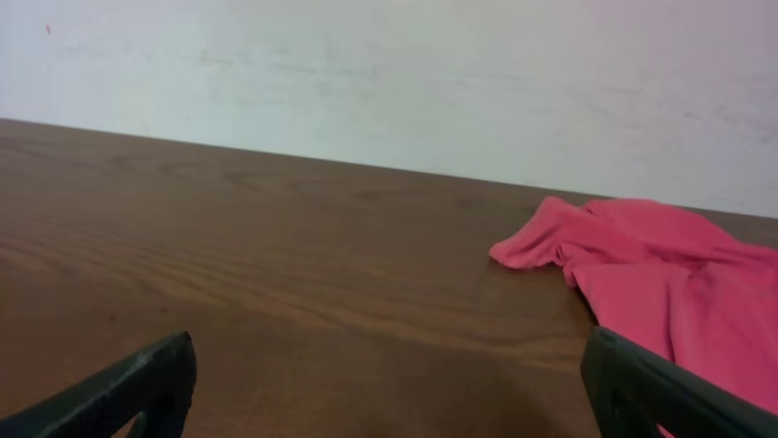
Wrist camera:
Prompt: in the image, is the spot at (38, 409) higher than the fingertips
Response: no

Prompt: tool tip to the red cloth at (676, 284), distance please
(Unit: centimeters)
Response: 34.7

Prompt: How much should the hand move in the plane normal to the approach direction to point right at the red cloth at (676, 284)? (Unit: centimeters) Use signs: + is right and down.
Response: 24.8, 12.0

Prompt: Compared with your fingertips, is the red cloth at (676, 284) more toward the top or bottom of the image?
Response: top

